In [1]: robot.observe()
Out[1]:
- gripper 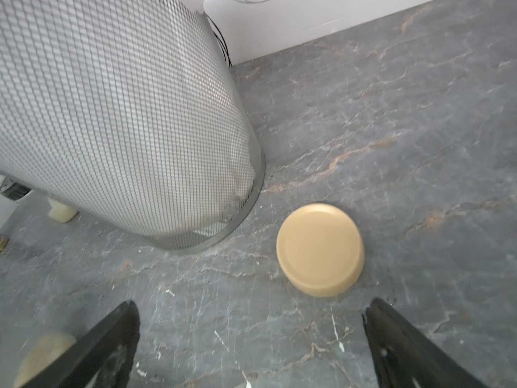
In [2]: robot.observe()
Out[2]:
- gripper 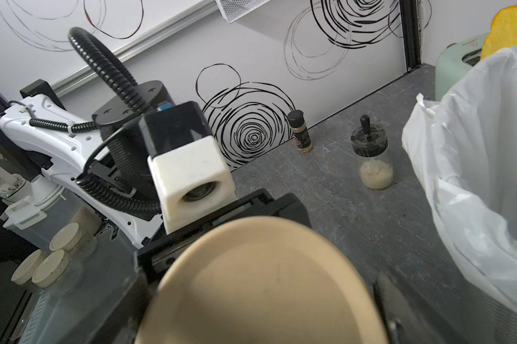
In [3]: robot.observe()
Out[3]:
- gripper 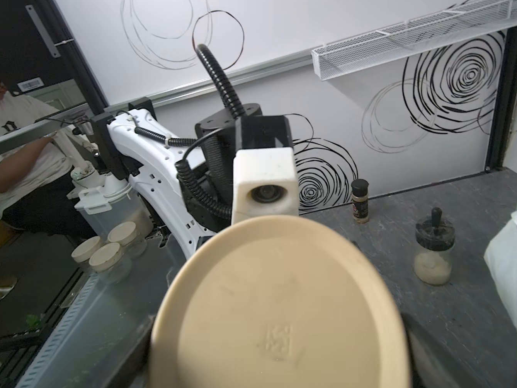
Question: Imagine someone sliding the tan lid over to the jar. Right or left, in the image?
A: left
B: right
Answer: A: left

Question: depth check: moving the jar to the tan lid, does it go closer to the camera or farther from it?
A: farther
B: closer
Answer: B: closer

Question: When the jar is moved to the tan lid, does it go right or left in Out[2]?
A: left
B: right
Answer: A: left

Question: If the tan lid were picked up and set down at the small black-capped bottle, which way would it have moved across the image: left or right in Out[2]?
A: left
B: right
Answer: B: right

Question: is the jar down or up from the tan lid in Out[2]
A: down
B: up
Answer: B: up

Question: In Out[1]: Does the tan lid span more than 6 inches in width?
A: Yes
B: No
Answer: B: No

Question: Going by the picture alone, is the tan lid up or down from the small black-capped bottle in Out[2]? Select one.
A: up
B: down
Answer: B: down

